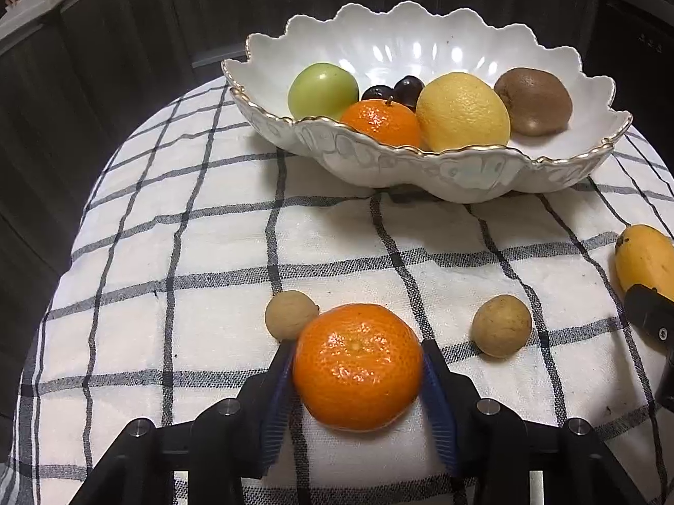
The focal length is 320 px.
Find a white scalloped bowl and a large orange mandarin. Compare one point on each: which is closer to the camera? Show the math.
White scalloped bowl: pixel (400, 42), depth ≈ 26.5 cm
Large orange mandarin: pixel (357, 364), depth ≈ 9.3 cm
Compare the depths: 9.3 < 26.5
Closer to the camera: large orange mandarin
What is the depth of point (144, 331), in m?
0.136
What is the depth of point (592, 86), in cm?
16.4
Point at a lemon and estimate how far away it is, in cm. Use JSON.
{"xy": [459, 111], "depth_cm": 14.8}
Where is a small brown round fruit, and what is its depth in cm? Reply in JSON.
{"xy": [503, 322], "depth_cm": 11.3}
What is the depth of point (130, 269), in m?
0.158
